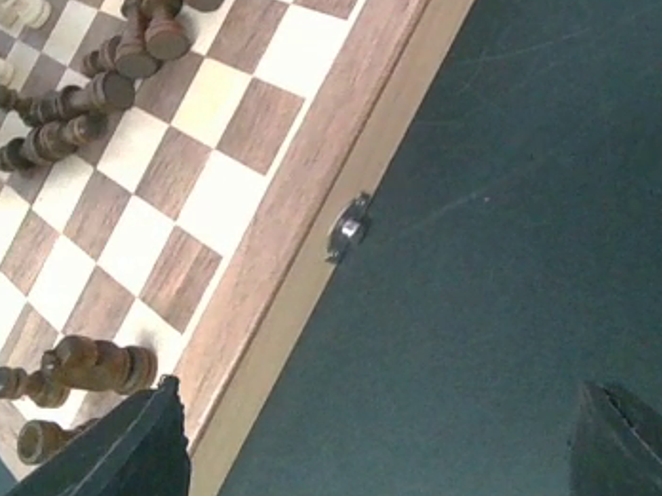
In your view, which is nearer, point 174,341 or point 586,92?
point 586,92

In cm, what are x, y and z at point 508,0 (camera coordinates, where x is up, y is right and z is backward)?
(8.4, 6.1, -24.5)

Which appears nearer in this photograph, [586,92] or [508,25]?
[586,92]

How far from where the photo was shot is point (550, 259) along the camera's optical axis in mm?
218

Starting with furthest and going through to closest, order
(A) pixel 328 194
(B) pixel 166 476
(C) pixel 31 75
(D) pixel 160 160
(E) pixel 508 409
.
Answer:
(C) pixel 31 75 > (D) pixel 160 160 > (A) pixel 328 194 > (E) pixel 508 409 > (B) pixel 166 476

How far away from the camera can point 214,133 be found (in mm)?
277

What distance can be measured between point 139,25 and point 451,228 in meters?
0.157

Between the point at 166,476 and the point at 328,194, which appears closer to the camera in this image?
the point at 166,476

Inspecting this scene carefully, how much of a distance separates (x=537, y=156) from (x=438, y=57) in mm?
53

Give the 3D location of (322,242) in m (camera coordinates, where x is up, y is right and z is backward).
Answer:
(0.002, -0.003, -0.251)

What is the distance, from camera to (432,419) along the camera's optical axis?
22.9 cm

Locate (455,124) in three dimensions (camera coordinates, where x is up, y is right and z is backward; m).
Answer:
(0.042, 0.042, -0.247)

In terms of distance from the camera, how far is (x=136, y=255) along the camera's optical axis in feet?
0.934

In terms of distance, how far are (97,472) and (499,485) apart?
16.3cm

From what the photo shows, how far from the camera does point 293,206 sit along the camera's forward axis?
0.247 meters

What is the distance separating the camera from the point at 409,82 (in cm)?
24.8

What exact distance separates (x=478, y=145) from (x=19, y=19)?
0.270 m

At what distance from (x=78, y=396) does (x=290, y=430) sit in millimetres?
84

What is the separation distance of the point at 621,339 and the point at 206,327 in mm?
132

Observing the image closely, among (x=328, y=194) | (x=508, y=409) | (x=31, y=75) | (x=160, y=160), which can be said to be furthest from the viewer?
(x=31, y=75)

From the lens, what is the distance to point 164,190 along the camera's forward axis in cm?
28.4

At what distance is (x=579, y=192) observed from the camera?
0.712ft

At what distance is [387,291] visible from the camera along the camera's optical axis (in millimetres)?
247
